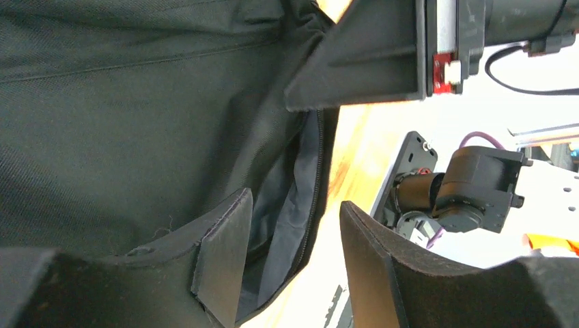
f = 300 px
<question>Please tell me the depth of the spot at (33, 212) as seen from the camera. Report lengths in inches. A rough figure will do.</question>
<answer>Roughly 6 inches.</answer>
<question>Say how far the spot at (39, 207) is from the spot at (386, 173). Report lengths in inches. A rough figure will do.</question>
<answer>Approximately 15 inches.</answer>
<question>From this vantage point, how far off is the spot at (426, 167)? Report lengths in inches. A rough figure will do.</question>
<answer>Somewhere near 18 inches.</answer>
